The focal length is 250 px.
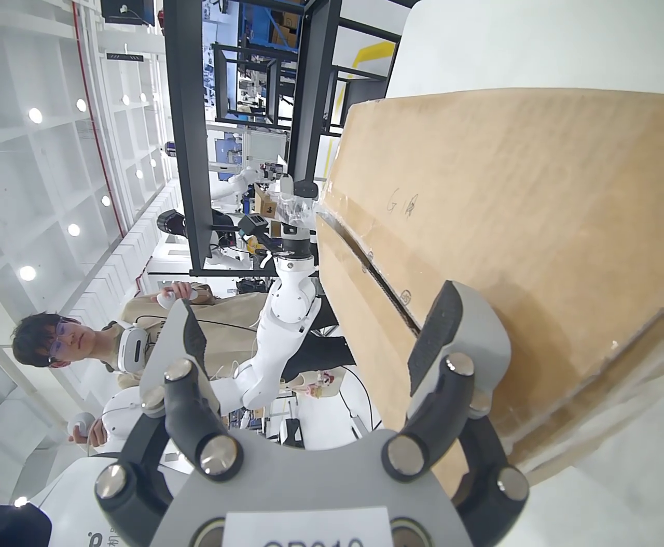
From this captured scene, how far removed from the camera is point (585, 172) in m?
0.077

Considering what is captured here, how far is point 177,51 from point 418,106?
0.634 metres

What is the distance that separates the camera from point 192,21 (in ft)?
1.927

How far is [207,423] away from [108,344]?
1149 mm

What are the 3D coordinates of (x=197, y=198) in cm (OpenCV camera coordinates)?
(-38.9, -22.8, 75.4)

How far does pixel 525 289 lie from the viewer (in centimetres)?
9.4

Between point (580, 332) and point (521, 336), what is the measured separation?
1.9 centimetres

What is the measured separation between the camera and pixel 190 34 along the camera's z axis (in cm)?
58.7

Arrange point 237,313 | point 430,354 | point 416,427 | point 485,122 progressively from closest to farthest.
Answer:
point 416,427 < point 430,354 < point 485,122 < point 237,313

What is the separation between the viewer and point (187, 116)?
605 mm

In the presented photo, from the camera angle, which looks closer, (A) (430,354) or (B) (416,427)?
(B) (416,427)

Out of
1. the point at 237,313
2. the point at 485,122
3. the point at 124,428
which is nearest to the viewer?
the point at 485,122

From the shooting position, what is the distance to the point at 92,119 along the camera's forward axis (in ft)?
13.644

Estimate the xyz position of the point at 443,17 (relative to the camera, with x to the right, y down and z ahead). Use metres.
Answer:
(0.178, -0.385, 0.338)

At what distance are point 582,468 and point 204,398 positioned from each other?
32.1cm

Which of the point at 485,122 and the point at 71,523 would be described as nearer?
the point at 485,122

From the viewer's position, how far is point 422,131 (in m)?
0.156

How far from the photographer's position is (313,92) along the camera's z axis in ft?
2.156

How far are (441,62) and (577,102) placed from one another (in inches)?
15.20

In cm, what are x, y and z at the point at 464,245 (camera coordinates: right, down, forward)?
(6.9, -1.3, 12.2)

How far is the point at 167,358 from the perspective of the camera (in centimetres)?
8.5

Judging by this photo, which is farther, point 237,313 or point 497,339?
point 237,313

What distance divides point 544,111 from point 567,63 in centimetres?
22.0
